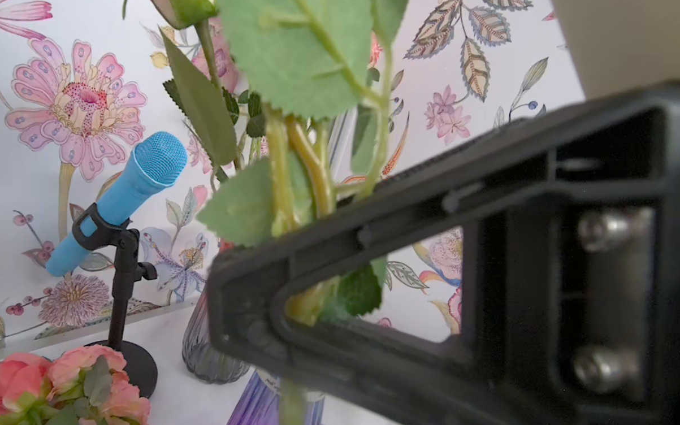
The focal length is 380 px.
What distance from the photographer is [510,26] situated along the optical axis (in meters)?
0.663

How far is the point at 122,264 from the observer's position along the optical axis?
385 mm

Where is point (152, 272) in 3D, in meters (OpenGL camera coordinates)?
(-0.220, -0.066, -0.421)

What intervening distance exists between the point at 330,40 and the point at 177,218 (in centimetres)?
57.7

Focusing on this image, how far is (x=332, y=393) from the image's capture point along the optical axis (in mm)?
69

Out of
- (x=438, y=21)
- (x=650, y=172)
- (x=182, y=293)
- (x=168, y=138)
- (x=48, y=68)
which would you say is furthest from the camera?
(x=438, y=21)

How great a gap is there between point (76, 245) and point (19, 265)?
102 mm

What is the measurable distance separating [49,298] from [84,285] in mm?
44

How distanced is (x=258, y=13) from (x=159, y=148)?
326 mm

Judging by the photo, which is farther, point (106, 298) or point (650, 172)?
point (106, 298)

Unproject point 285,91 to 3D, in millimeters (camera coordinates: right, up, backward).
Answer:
(-10, 20, -69)

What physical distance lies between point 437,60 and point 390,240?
2.378ft

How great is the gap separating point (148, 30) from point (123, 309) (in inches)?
12.47

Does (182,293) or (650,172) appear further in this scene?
(182,293)

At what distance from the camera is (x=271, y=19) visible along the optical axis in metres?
0.065

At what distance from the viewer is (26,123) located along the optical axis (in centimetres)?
38.1

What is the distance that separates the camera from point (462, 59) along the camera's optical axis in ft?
2.303

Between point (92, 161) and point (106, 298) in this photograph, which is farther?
point (106, 298)

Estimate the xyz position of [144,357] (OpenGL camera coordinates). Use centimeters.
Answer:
(-25.9, -18.0, -46.8)

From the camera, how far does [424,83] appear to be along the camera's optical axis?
0.739 metres

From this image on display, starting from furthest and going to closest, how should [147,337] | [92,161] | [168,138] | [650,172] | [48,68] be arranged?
[147,337]
[92,161]
[48,68]
[168,138]
[650,172]

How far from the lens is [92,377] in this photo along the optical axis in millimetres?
352

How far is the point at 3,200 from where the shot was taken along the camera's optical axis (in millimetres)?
385
